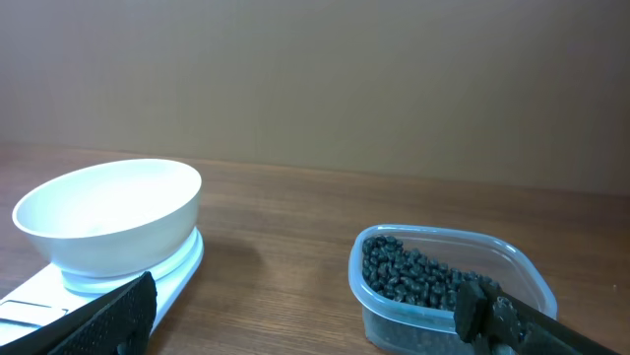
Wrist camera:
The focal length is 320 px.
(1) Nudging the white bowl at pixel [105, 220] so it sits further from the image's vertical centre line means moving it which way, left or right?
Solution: Left.
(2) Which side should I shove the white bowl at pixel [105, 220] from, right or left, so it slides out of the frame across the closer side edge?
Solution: Right.
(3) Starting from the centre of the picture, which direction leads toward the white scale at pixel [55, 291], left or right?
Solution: Left.
